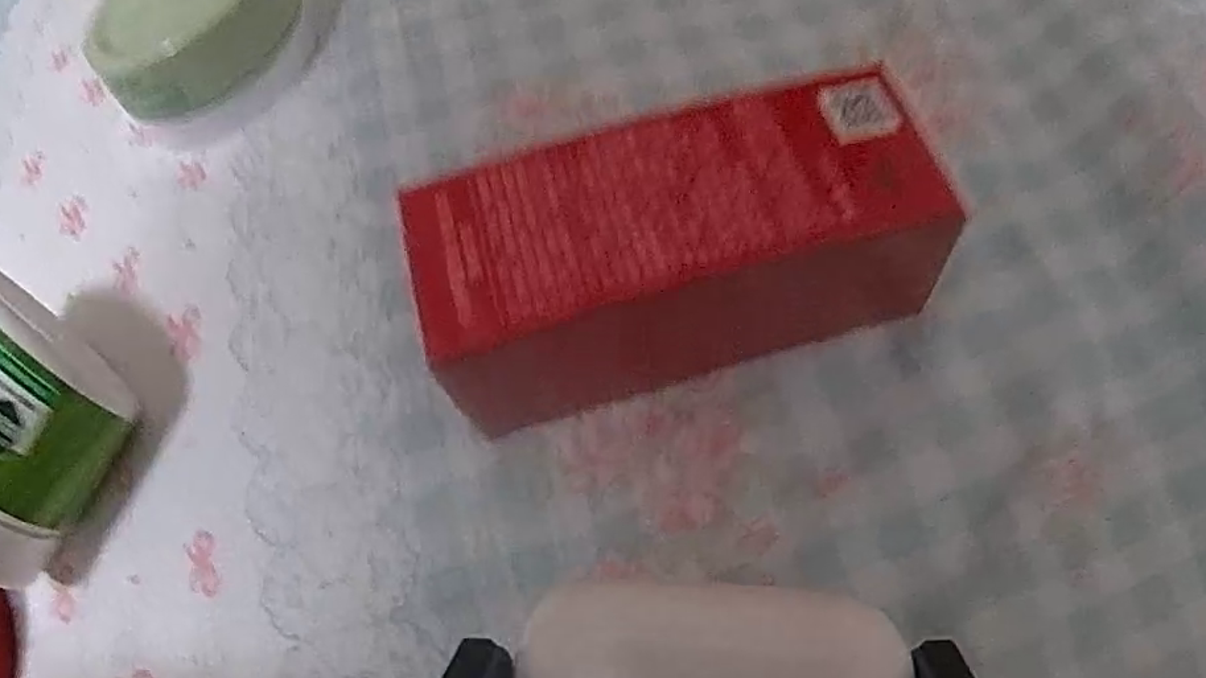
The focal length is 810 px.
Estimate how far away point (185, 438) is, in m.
0.170
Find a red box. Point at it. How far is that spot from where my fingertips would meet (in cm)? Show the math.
Where the fingertips would meet: at (708, 675), depth ~ 12.9 cm
Red box: at (637, 255), depth ~ 14.1 cm
Ahead = object depth - fingertip depth = 14.1 - 12.9 = 1.2 cm
Right of the fingertips ~ -1.3 cm
Down from the fingertips ~ -7.1 cm
Total distance = sqrt(ahead**2 + right**2 + down**2) = sqrt(1.2**2 + (-1.3)**2 + (-7.1)**2) = 7.3 cm
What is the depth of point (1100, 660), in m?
0.150
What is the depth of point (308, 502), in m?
0.165
